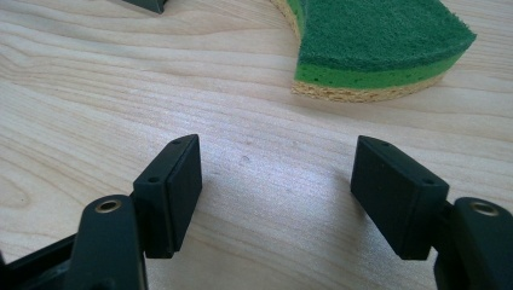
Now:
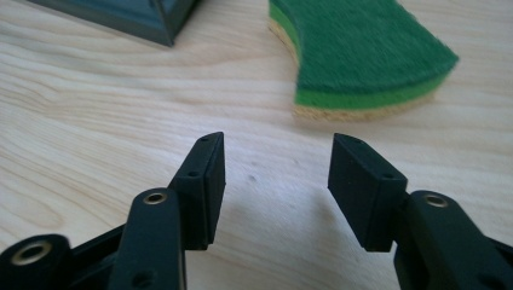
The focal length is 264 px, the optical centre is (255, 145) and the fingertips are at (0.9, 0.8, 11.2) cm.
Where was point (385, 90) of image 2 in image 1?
[396, 67]
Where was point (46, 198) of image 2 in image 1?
[12, 174]
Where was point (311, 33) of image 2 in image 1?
[317, 1]
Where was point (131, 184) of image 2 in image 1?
[110, 161]
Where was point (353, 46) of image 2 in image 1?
[363, 17]
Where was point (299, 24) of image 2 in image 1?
out of view
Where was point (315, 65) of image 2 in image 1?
[320, 36]
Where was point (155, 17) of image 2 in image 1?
out of view
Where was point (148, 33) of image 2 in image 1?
out of view
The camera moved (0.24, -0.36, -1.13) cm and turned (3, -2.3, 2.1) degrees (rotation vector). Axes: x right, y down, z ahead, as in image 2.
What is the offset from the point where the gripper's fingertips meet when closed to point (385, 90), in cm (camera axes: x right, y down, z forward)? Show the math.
Same point in image 1: (396, 67)
Lens distortion: small
With the camera's turn undone = (396, 67) rotated by (-3, 2.3, -2.1) degrees = (405, 75)
Shift in x = 405 - 385 = 20 px
Pixels from centre = 405 - 255 = 150 px
Depth = (focal length × move right - pixels from centre × move ahead) / shift = (264 × 0.24 - 150 × (-1.13)) / 20 = (63.36 - (-169.5)) / 20 = 232.86 / 20 = 11.6 cm
Right of the camera = (x - centre x) × depth / focal length = (385 - 255) × 11.6 / 264 = 5.7 cm
Down from the camera = (y - centre y) × depth / focal length = (90 - 145) × 11.6 / 264 = -2.4 cm
From the fingertips = (right, down, depth) - fingertips = (5.7, -2.4, 11.6) - (0.9, 0.8, 11.2) = (4.8, -3.2, 0.4) cm
Between the fingers? no
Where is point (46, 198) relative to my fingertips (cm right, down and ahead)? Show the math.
Same point in image 1: (12, 174)
Lens distortion: small
With the camera's turn undone = (12, 174) rotated by (-3, 2.3, -2.1) degrees = (31, 195)
Shift in x = 31 - 46 = -15 px
Pixels from centre = 31 - 255 = -224 px
Depth = (focal length × move right - pixels from centre × move ahead) / shift = (264 × 0.24 - (-224) × (-1.13)) / (-15) = (63.36 - 253.12) / (-15) = -189.76 / (-15) = 12.7 cm
Right of the camera ≈ -10.2 cm
Down from the camera ≈ 2.6 cm
From the fingertips = (right, down, depth) - fingertips = (-10.2, 2.6, 12.7) - (0.9, 0.8, 11.2) = (-11.1, 1.8, 1.5) cm
Between the fingers? no
